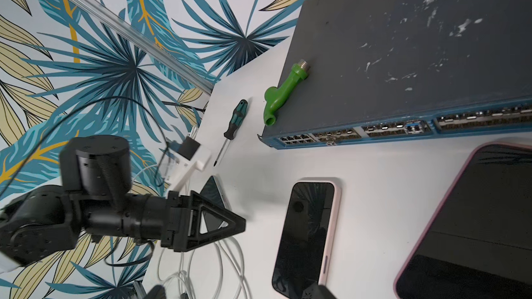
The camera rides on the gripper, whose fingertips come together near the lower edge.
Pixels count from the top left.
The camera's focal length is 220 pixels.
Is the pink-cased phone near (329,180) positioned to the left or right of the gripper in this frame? Right.
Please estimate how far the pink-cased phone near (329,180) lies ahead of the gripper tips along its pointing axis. 0.205 meters.
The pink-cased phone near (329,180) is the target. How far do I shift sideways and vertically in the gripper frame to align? Right by 0.126 meters; down by 0.056 meters.
